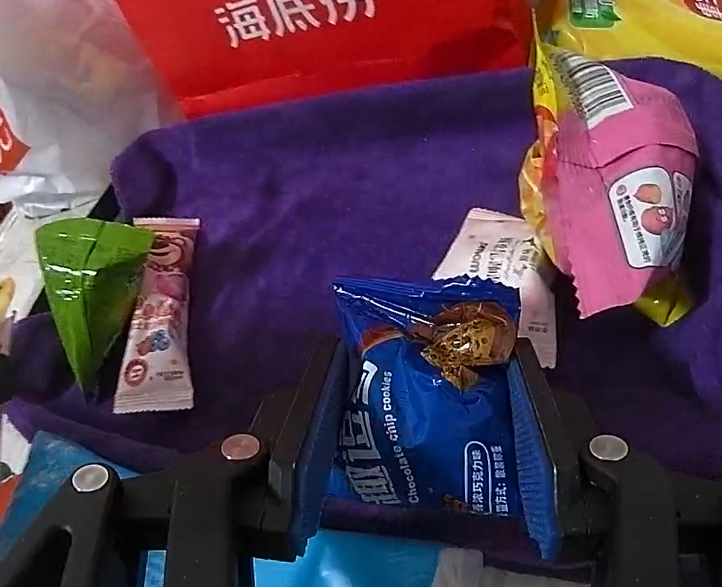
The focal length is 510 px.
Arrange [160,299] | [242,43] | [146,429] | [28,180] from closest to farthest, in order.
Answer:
[146,429], [160,299], [242,43], [28,180]

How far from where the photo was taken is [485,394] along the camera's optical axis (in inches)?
4.27

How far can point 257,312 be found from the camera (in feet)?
0.755

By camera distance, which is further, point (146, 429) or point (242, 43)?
point (242, 43)

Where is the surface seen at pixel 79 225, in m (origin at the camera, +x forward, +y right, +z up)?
(0.220, -0.139, 0.028)

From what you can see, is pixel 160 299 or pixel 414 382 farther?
pixel 160 299

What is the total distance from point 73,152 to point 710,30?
415 millimetres

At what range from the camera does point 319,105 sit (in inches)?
10.37

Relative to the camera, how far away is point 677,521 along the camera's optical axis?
2.46 inches

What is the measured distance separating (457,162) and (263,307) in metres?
0.116

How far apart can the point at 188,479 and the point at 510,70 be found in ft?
0.733

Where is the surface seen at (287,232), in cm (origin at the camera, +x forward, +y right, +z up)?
(25.5, -3.7, 3.0)

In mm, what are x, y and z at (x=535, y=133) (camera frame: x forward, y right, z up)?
(226, 84, 77)

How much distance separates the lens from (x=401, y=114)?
250mm

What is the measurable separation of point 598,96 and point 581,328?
3.10 inches

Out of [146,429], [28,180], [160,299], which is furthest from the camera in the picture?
[28,180]

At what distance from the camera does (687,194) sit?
125mm

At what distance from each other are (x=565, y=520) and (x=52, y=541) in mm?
78

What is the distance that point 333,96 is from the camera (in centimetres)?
25.9

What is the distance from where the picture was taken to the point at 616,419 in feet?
0.440

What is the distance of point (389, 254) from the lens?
0.223m

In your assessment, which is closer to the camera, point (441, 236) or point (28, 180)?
point (441, 236)

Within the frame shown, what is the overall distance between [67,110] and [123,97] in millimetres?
43
